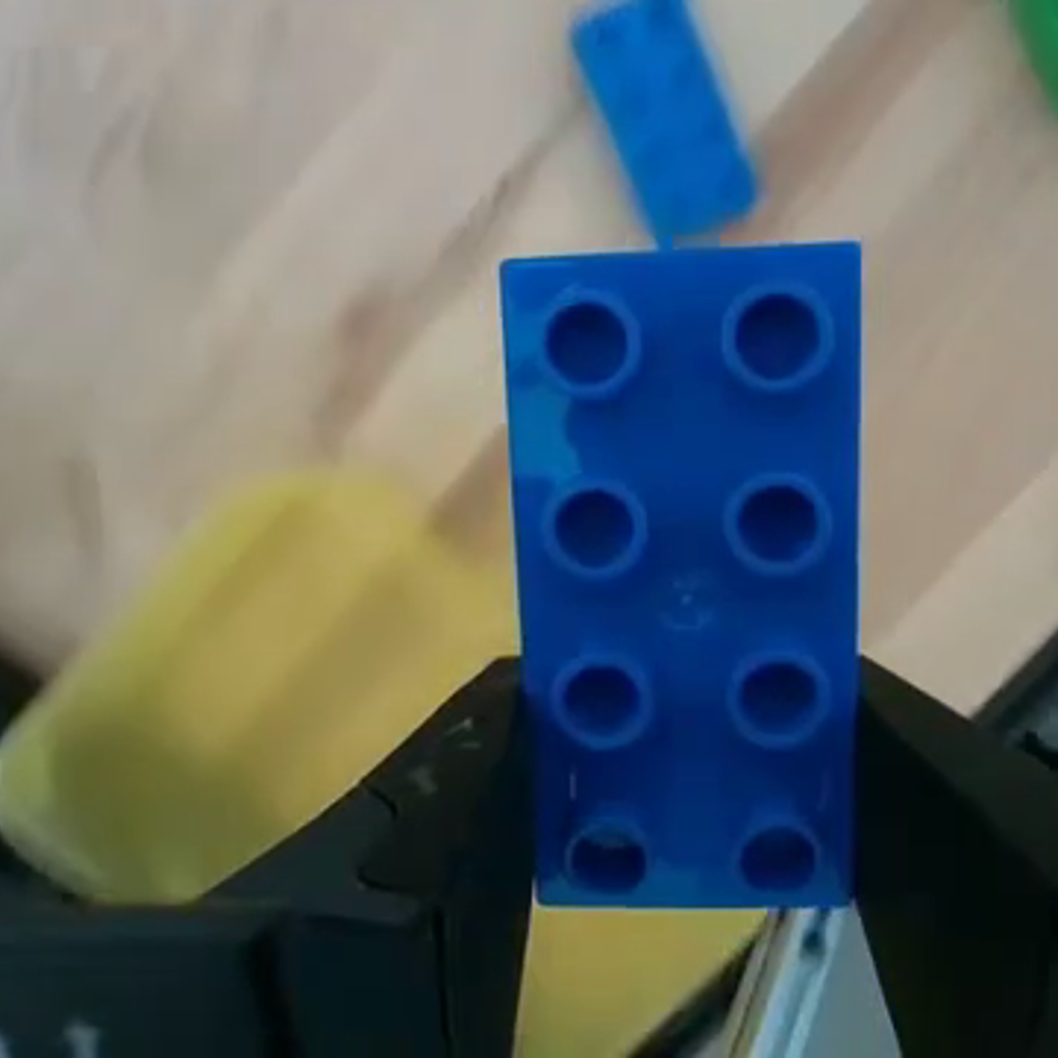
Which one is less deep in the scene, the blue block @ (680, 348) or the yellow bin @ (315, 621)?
blue block
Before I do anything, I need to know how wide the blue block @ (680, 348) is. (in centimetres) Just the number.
3
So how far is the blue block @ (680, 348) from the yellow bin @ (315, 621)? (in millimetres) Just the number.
251
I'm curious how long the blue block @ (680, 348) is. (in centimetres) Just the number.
6
